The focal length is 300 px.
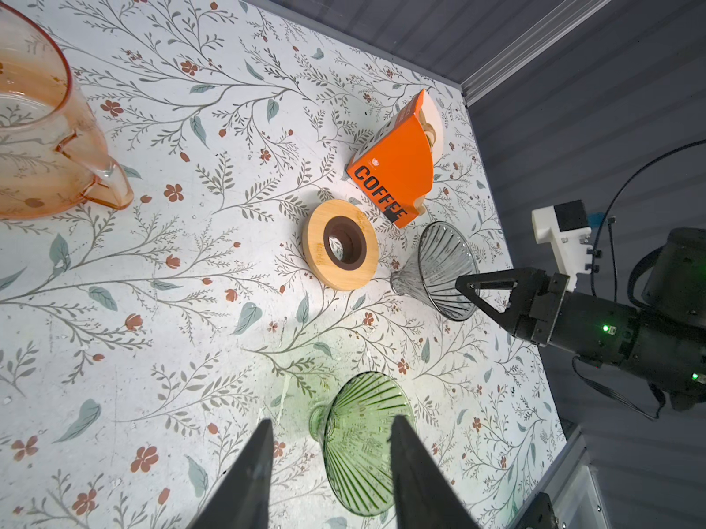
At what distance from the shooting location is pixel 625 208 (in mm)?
561

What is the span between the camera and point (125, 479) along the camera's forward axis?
0.197m

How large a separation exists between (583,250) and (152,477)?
0.433 meters

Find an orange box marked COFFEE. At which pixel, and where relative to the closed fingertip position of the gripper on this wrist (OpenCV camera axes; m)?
(398, 169), offset (0.061, -0.159, 0.272)

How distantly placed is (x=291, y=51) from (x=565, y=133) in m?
0.542

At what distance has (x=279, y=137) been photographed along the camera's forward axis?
0.344 m

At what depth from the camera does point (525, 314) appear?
0.312 m

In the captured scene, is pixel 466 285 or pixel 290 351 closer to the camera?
pixel 290 351

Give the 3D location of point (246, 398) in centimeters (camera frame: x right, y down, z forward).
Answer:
(-9.5, 11.2, 25.9)

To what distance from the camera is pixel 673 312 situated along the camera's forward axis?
0.256 meters

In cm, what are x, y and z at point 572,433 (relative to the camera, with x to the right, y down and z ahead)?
(43.5, 31.6, 62.8)

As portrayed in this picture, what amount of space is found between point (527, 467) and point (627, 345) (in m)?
0.324

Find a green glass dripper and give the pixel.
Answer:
(361,440)

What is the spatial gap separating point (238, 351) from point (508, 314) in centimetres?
27.5

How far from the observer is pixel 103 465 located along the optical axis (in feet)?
0.626

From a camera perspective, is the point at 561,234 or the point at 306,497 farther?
the point at 561,234

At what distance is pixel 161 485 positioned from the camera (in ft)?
0.683

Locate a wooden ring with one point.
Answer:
[340, 244]

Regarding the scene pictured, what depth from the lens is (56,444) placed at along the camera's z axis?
179 millimetres

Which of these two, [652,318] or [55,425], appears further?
[652,318]
